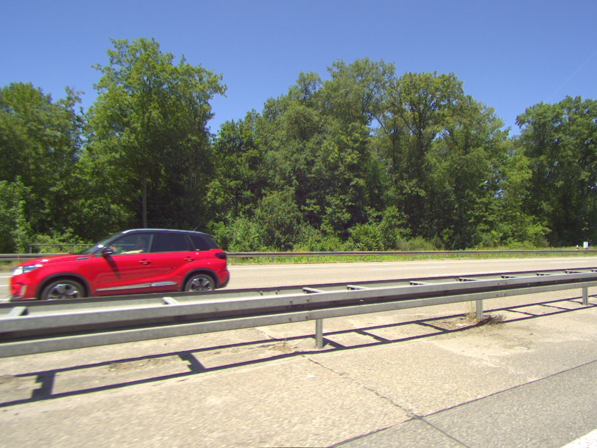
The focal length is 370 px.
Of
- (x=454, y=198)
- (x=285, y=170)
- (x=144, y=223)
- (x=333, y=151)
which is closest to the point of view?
(x=144, y=223)

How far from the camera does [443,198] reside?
5759 cm

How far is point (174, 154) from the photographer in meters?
43.4

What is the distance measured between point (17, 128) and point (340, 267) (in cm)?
3503

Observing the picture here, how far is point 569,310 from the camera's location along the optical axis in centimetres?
745

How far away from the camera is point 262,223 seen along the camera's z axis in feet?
143

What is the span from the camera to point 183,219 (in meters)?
44.1

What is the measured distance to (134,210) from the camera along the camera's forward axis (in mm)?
46220

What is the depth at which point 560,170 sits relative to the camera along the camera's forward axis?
6634 centimetres

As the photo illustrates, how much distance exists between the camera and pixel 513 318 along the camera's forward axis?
21.9ft

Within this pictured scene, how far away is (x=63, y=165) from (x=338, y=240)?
3103cm

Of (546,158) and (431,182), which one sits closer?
(431,182)

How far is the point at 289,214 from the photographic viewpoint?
1762 inches

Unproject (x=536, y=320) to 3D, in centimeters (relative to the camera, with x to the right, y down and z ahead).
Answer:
(431, 167, 662)

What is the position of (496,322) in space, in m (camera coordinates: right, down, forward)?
(3.44, 1.65, 6.38)

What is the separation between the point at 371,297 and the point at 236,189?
5044 cm

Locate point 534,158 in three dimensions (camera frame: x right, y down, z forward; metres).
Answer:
(43.72, -11.59, 68.09)

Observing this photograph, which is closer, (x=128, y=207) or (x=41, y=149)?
(x=41, y=149)

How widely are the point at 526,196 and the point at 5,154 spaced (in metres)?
80.2

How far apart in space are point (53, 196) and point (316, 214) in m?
29.6

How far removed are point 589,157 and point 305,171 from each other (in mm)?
58233

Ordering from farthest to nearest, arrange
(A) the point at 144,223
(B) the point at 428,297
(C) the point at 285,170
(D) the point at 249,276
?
(C) the point at 285,170
(A) the point at 144,223
(D) the point at 249,276
(B) the point at 428,297

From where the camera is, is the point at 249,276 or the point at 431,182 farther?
the point at 431,182
